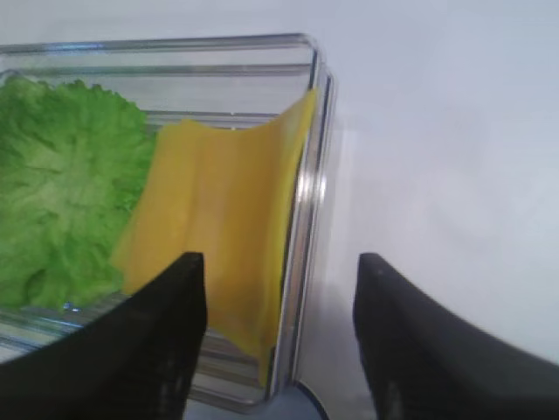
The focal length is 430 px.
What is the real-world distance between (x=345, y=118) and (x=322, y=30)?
0.053 metres

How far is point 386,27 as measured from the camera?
0.222m

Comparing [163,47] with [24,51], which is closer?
[24,51]

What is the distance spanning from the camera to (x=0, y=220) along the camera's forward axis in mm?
221

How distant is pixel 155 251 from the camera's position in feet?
0.659

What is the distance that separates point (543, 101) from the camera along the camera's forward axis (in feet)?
0.629

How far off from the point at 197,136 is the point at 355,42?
9.7 centimetres

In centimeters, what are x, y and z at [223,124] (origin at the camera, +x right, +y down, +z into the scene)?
(-3.3, -4.0, 23.8)

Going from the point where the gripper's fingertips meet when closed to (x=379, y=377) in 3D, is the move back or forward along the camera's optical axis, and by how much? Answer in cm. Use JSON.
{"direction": "back", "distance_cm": 2.5}

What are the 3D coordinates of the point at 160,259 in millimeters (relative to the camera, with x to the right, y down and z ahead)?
(-57, 29, 199)

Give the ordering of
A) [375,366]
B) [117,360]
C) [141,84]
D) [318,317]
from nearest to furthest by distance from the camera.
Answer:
[117,360]
[375,366]
[318,317]
[141,84]

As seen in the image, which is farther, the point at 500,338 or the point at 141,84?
the point at 141,84

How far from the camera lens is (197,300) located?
111mm

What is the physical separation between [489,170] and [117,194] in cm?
17.9

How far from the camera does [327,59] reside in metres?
0.230

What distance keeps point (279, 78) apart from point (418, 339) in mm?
185

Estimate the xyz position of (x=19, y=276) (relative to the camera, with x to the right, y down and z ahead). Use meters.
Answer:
(-0.132, 0.040, 0.217)

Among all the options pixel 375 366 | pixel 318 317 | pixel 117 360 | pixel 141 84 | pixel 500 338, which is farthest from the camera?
pixel 141 84

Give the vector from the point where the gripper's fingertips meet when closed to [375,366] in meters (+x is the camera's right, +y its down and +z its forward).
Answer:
(0.023, 0.015, -0.021)

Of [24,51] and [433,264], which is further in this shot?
[24,51]

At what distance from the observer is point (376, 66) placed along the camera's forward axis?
22.0cm

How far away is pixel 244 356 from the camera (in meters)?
0.186

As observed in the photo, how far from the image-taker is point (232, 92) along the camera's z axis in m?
0.240

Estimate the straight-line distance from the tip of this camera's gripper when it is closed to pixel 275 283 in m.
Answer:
0.022

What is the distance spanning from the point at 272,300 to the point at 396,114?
118 mm

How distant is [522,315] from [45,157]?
244mm

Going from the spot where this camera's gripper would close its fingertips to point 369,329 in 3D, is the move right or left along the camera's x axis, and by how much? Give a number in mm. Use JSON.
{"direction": "right", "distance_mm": 22}
